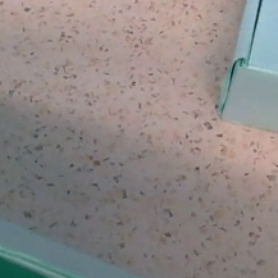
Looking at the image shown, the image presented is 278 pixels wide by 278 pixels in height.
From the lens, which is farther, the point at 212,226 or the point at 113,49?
the point at 113,49

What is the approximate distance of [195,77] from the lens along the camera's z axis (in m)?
0.269

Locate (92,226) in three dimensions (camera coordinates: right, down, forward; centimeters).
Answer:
(-2.1, 3.9, 22.2)

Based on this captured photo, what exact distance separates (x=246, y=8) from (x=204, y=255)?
114 mm

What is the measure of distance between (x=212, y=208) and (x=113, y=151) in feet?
0.178

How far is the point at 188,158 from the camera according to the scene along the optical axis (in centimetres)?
24.3

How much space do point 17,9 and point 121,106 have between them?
3.42 inches

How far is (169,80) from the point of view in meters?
0.267

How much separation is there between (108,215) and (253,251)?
0.218 ft

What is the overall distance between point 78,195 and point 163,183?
0.130 ft

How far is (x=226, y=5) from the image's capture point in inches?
11.68

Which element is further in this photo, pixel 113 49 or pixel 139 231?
pixel 113 49

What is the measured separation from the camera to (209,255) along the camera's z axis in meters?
0.217

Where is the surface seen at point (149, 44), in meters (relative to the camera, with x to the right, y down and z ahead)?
(0.005, -0.050, 0.279)

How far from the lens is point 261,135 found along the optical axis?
0.252 metres

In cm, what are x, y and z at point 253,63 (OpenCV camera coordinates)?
(4.9, -3.2, 22.2)

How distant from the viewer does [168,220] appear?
0.738 ft

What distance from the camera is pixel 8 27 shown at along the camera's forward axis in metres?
0.281

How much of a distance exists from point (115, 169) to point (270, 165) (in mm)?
74

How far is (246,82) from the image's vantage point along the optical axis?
0.229 meters
